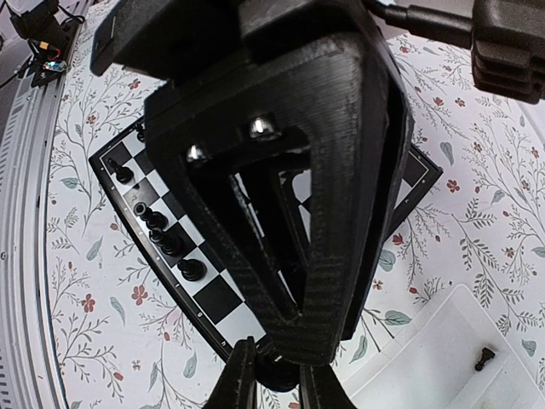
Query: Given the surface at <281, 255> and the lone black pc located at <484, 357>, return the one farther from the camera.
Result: The lone black pc located at <484, 357>
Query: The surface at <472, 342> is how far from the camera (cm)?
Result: 22.1 centimetres
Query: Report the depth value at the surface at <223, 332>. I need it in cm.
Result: 22.1 centimetres
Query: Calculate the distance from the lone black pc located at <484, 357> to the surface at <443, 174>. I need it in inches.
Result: 8.1 inches
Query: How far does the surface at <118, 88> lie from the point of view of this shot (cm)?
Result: 34.7 centimetres
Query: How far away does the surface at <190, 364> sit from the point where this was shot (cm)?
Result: 22.5 centimetres
